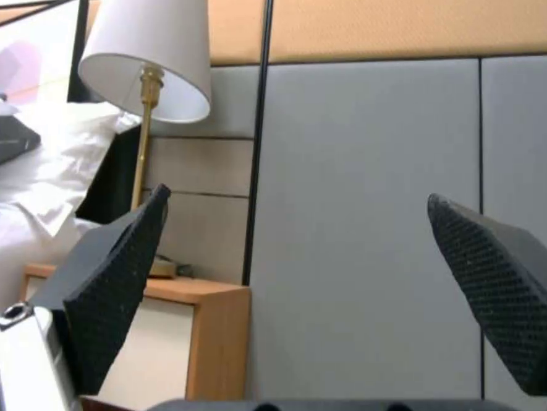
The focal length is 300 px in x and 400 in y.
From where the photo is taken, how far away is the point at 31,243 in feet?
1.98

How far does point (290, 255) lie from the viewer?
30.43 inches

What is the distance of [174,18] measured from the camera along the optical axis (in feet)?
2.17

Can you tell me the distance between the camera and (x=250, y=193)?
0.82 meters

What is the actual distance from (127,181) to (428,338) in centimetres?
85.5

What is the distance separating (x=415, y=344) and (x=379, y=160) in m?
0.33

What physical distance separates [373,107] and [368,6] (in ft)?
0.71

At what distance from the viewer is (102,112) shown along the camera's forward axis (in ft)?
2.74

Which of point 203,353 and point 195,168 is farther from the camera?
point 195,168

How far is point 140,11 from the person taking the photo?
2.068 ft

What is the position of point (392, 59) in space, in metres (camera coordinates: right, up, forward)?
(0.308, 0.281, 0.767)

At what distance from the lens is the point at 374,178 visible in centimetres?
74.2

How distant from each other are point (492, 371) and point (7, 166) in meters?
1.11

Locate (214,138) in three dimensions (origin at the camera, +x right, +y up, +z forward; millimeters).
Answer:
(-169, 143, 862)

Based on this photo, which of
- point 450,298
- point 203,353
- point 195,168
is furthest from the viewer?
point 195,168

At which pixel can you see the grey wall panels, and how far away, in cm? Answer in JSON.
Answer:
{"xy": [363, 220], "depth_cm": 73.6}

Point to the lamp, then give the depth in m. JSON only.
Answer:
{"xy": [149, 59], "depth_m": 0.595}

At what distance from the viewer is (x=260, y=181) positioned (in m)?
0.82

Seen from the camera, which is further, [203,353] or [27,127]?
[27,127]
